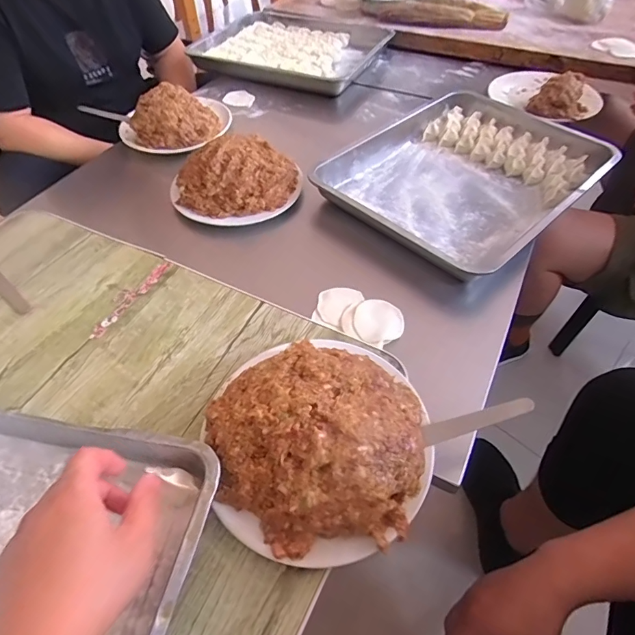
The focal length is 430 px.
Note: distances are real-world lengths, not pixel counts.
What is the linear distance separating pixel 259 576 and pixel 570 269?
0.826 meters

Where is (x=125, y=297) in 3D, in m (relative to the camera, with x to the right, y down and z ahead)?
(-0.252, -0.026, 0.561)

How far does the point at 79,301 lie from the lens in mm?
558

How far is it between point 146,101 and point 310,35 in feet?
1.986

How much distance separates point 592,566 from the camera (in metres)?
0.408

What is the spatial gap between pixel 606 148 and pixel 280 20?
100.9 centimetres

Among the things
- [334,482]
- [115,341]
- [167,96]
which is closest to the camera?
[334,482]

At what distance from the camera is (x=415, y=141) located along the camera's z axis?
0.849m

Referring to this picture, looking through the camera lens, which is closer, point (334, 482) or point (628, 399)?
point (334, 482)

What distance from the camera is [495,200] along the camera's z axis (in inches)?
28.95

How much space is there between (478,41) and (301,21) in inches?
20.32

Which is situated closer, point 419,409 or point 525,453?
point 419,409

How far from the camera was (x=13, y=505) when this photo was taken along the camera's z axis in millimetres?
397

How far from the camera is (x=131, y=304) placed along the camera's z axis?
552mm

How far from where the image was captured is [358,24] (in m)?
1.173

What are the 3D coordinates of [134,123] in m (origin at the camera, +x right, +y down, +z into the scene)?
(-0.358, -0.380, 0.836)

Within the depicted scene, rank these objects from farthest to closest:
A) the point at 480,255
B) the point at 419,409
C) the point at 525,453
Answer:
the point at 525,453 → the point at 480,255 → the point at 419,409

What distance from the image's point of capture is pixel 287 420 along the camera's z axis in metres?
0.364

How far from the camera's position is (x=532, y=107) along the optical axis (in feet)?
2.954

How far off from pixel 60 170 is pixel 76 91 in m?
0.187

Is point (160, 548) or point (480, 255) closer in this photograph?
point (160, 548)

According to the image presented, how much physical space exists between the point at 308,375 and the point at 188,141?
63.8cm

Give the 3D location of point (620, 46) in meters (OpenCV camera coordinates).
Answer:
(0.762, -0.681, 1.075)
